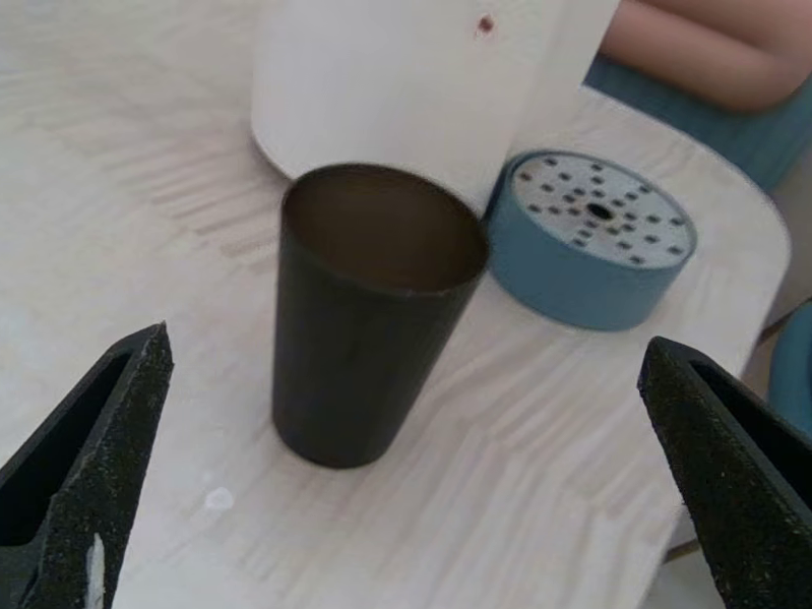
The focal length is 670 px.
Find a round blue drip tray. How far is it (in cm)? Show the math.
Pixel: (590, 239)
Opposite edges: (492, 195), (669, 284)
Apparent size = √((669 − 492)² + (284 − 195)²) = 198 px
Real size ≈ 12.1 cm
Depth = focal length × real size / apparent size = 670 × 12.1 / 198 = 40.9 cm
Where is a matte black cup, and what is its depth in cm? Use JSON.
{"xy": [362, 315], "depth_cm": 23.9}
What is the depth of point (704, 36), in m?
0.991
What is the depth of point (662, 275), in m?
0.395
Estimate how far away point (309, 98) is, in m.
0.401
